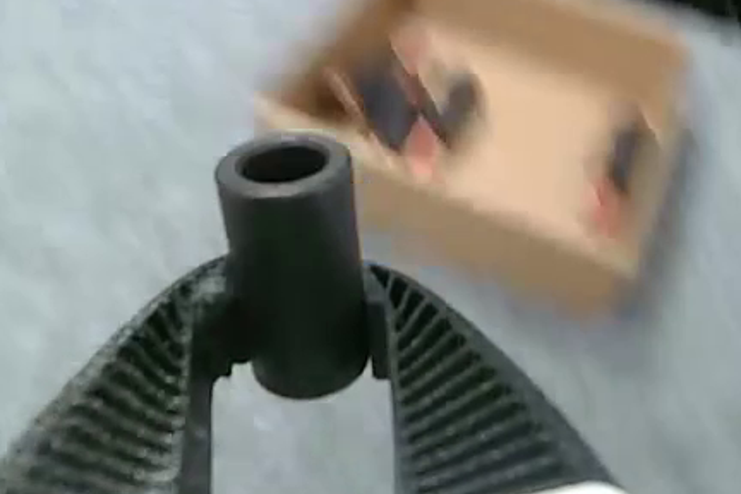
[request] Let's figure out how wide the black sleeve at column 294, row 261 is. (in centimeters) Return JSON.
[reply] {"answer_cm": 2.1}
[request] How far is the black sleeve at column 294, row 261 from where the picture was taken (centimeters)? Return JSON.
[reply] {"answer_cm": 11.6}
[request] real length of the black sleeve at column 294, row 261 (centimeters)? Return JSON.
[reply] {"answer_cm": 4.3}
